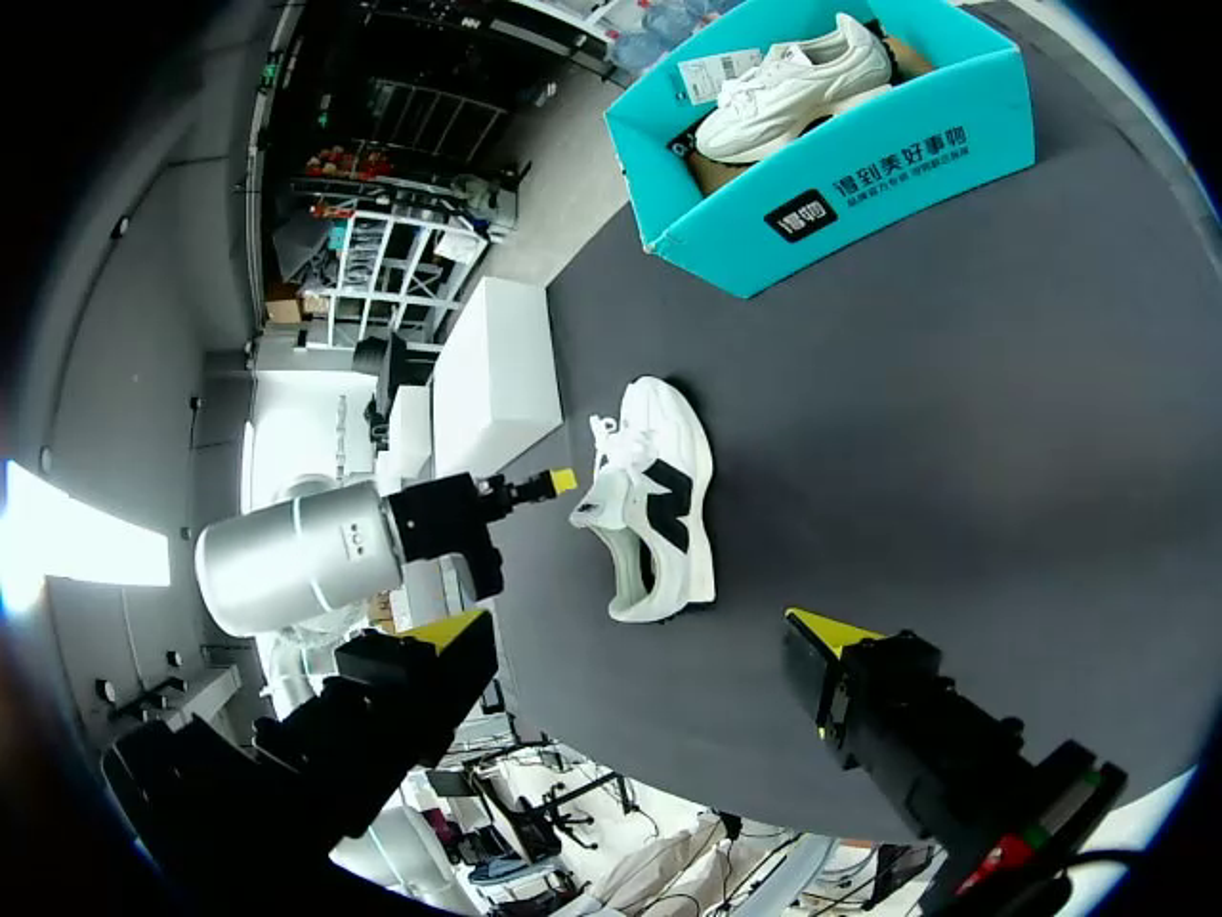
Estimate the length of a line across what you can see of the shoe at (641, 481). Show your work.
Real span ~ 28.4 cm
Endpoints: (640, 379), (644, 621)
Span in the image = sqrt((644 - 640)**2 + (621 - 379)**2) = 242 px
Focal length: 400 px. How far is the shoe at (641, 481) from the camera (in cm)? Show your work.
Distance = focal length * real span / span in the image = 400 * 28.4 / 242 = 46.9 cm
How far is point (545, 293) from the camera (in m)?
0.76
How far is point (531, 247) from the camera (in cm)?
251.0
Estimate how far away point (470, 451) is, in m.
0.74
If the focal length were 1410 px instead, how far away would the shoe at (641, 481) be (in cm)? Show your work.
Distance = focal length * real span / span in the image = 1410 * 28.4 / 242 = 165.5 cm
